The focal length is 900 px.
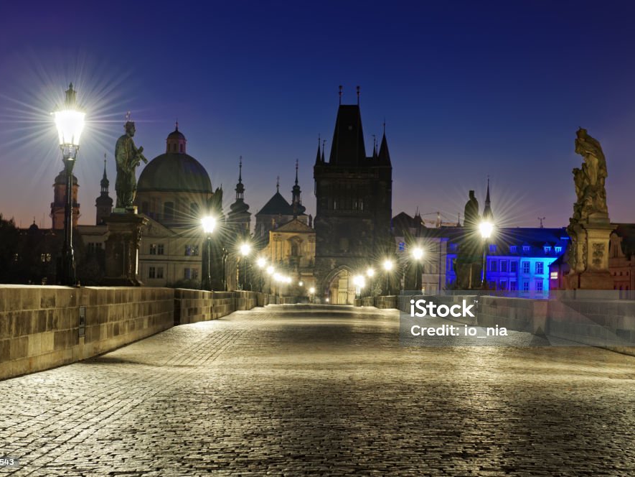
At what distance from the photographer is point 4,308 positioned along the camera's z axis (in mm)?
10402

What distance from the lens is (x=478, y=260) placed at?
36.6 meters

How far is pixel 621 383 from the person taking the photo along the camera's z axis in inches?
445

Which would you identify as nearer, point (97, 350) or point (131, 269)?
point (97, 350)

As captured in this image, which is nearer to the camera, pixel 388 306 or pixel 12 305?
pixel 12 305

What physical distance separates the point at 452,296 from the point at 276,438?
27.5 meters

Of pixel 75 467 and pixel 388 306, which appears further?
pixel 388 306

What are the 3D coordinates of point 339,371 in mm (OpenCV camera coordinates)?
(302, 1858, 12607)

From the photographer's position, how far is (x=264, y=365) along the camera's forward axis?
13541mm

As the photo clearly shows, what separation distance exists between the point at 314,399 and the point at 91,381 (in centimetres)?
293

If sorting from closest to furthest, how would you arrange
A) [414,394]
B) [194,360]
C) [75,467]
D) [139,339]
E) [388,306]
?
[75,467] → [414,394] → [194,360] → [139,339] → [388,306]

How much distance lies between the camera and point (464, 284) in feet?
128

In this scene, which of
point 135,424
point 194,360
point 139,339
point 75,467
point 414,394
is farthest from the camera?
point 139,339

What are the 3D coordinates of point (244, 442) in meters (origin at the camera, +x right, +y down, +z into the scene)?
(-0.56, 1.57, 6.93)

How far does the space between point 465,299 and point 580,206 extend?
6.53m

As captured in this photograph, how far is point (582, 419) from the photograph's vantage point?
819cm

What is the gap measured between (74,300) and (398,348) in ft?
21.9

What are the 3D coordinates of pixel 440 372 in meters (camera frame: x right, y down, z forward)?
(1.70, 1.85, 12.41)

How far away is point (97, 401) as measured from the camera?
895cm

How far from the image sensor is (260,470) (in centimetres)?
593

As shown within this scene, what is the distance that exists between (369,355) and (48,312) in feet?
18.9

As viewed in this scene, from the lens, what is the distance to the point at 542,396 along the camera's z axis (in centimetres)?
975

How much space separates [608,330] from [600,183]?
934 cm
